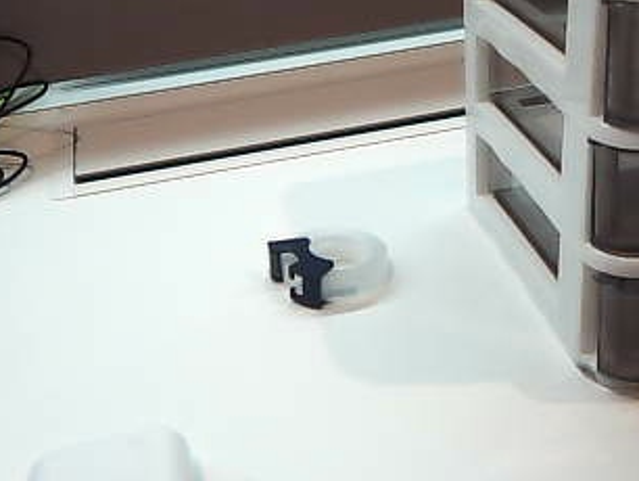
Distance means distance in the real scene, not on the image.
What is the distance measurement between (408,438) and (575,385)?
0.068 meters

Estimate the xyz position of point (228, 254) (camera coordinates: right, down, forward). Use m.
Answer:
(-0.045, 0.007, 0.471)

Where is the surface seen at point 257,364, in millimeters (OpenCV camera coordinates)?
(-25, 51, 391)

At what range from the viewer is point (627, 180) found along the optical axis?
322 mm

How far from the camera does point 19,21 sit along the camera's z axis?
621 millimetres

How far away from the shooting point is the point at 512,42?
38.3cm

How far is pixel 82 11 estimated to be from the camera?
2.051 ft

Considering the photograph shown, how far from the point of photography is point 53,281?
0.463 m

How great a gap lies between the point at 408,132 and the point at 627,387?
0.258m

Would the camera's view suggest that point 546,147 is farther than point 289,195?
No

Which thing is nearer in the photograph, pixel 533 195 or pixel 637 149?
pixel 637 149

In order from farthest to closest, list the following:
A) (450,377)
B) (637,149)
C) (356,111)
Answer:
(356,111) → (450,377) → (637,149)

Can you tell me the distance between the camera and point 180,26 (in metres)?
0.643

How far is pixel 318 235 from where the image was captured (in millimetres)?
454

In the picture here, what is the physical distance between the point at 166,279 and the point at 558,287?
185mm

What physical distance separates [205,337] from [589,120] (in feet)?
0.613

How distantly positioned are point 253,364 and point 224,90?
30.9 centimetres

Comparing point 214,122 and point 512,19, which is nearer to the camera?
point 512,19

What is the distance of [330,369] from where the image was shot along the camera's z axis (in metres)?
0.386

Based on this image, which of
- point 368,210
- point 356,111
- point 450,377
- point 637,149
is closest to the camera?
point 637,149

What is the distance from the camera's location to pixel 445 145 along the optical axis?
55.7cm

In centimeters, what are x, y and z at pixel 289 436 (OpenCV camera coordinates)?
(-1.1, 7.2, 35.3)

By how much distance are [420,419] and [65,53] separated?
402 millimetres
